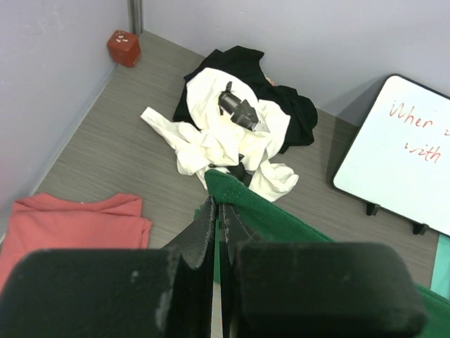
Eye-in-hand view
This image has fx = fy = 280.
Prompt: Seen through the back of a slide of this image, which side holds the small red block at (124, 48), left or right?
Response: right

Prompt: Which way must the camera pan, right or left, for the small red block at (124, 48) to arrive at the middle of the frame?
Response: left

